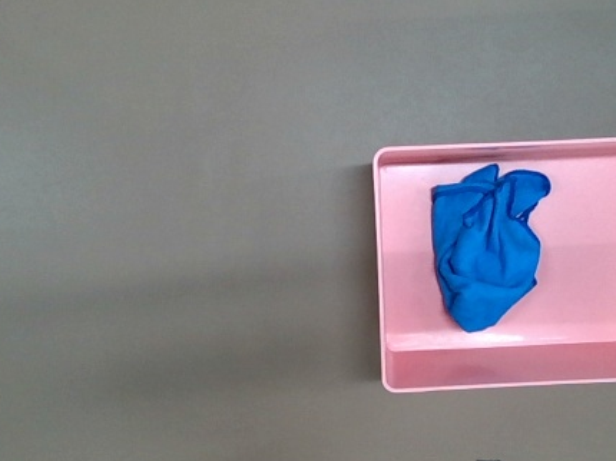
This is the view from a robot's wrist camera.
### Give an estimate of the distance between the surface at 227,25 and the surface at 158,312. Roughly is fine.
0.33 m

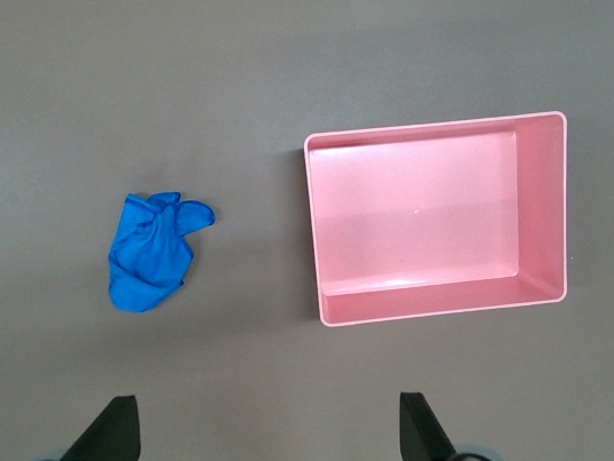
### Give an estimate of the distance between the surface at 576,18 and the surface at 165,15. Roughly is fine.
0.57 m

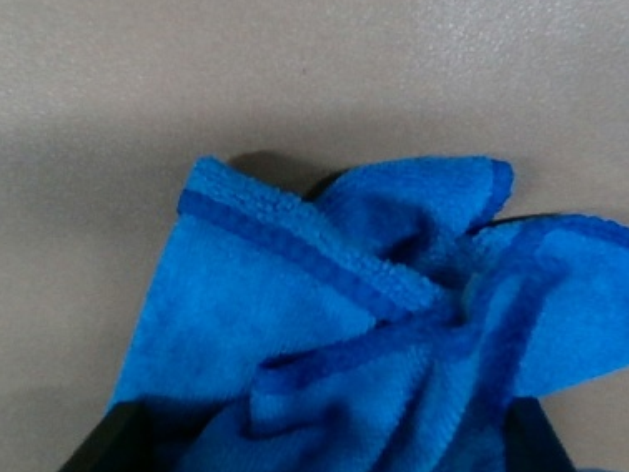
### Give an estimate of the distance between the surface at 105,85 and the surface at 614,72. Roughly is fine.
0.12 m

